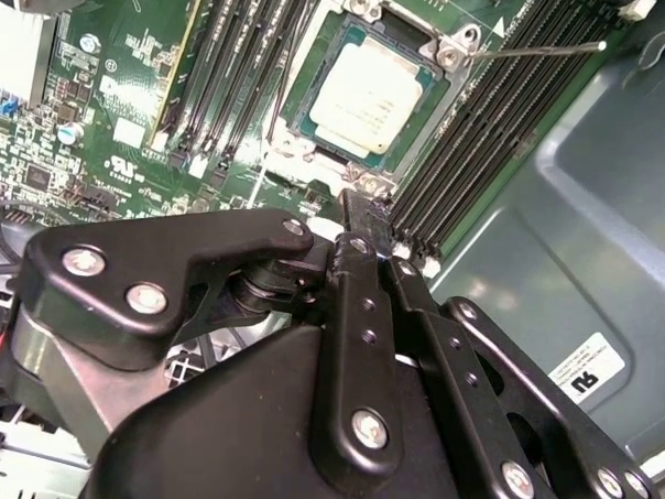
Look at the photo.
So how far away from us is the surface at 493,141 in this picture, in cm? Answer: I'd say 21.9 cm.
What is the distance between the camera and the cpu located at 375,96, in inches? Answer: Close to 7.9 in.
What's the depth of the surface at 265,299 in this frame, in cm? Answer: Looks like 10.8 cm.
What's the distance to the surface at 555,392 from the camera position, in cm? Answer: It's about 10.3 cm away.
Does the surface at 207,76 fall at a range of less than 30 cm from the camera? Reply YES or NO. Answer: YES.
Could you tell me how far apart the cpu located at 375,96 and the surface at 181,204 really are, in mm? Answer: Straight line: 116 mm.
